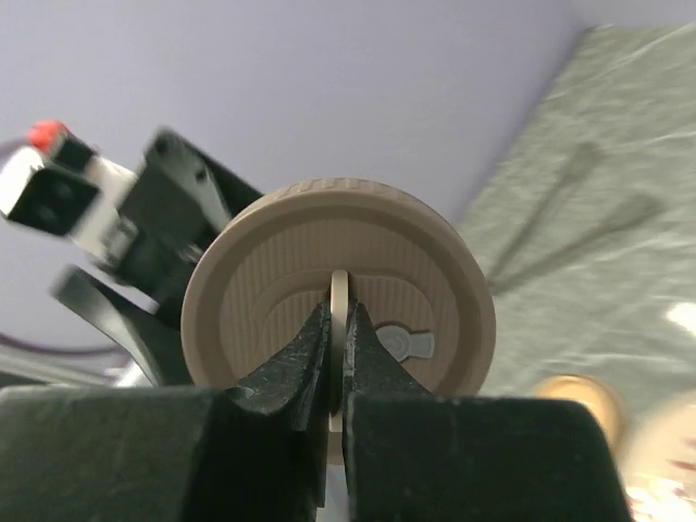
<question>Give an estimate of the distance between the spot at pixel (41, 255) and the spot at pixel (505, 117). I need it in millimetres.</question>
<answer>845 millimetres</answer>
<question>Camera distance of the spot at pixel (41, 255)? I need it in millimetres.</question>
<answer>688 millimetres</answer>
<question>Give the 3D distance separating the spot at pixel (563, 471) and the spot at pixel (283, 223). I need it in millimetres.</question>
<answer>125 millimetres</answer>
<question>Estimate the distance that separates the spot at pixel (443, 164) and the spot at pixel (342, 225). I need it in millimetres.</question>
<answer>708 millimetres</answer>
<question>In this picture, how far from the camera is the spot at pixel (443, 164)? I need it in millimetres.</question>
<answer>815 millimetres</answer>
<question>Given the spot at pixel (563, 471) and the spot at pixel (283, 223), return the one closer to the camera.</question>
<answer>The spot at pixel (563, 471)</answer>
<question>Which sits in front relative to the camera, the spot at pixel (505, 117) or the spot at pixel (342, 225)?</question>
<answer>The spot at pixel (342, 225)</answer>
